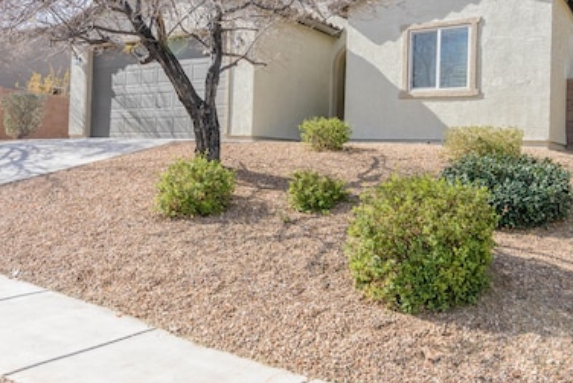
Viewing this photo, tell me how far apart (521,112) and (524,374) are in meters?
8.46

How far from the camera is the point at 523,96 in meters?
10.7

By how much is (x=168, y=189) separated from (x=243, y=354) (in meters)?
3.09

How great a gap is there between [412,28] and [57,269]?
924 cm

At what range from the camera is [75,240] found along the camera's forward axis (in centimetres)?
629

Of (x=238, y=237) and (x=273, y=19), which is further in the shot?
(x=273, y=19)

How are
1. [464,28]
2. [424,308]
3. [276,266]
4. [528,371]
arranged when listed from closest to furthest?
[528,371], [424,308], [276,266], [464,28]

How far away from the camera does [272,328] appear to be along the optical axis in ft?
13.9

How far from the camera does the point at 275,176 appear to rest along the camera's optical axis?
8.42 meters

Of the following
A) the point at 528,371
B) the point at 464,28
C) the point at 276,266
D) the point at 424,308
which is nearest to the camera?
the point at 528,371

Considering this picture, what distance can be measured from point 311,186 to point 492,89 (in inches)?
247

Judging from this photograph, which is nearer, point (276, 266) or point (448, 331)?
point (448, 331)

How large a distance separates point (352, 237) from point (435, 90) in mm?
7848

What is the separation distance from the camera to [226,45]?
10.5 metres

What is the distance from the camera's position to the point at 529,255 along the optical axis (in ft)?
17.5

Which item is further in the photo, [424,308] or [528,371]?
[424,308]

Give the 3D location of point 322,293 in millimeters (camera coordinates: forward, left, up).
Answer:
(4672, -309, -857)

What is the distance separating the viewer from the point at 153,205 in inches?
275

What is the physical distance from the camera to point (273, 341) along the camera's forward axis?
4.08m

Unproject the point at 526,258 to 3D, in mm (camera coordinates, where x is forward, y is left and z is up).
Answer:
(5230, -2328, -643)

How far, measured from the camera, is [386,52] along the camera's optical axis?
12.3m

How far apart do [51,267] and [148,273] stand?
1.14 metres

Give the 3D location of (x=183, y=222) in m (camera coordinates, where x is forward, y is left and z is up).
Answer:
(6.50, 1.21, -0.35)
